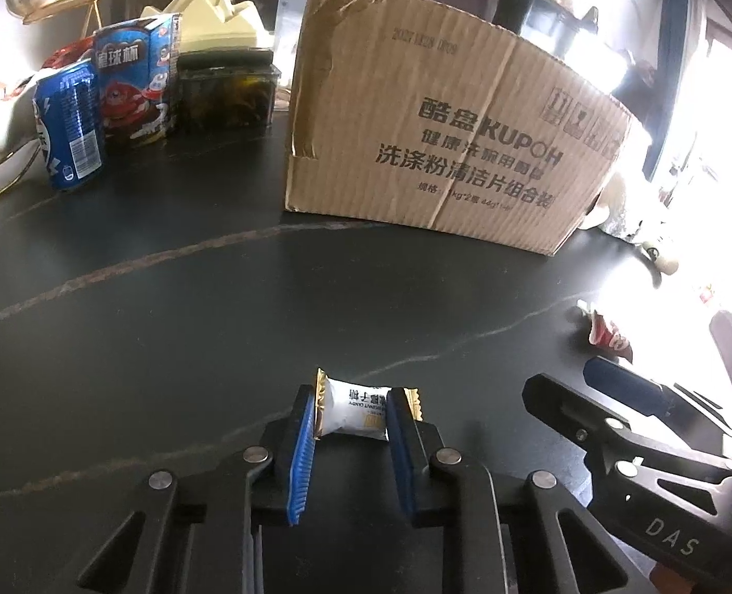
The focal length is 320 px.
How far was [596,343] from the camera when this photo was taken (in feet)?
0.601

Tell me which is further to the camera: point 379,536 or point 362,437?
point 362,437

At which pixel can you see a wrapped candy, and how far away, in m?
[355, 414], 0.112 m

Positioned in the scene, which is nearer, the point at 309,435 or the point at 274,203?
the point at 309,435

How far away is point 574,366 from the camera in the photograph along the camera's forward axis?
0.578ft

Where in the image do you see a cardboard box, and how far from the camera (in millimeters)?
(437, 134), 162 millimeters

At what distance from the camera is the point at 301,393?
10.7cm

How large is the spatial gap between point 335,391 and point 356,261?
9.3cm

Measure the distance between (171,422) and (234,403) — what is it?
29mm

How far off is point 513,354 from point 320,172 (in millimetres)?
155

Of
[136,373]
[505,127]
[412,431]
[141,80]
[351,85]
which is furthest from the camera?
[141,80]

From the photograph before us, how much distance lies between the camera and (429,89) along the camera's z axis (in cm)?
13.9

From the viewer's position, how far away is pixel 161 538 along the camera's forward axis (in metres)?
0.040

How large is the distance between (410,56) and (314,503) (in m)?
0.202

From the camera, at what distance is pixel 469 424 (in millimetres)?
135

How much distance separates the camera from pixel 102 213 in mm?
167

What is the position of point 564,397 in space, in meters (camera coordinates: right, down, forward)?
(0.080, 0.039, 0.105)

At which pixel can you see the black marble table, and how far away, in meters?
[146,336], 0.124 meters

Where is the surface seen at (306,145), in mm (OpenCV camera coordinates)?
(-32, -85, 162)

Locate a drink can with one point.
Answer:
[70,125]

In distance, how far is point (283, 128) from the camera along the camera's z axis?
298 millimetres
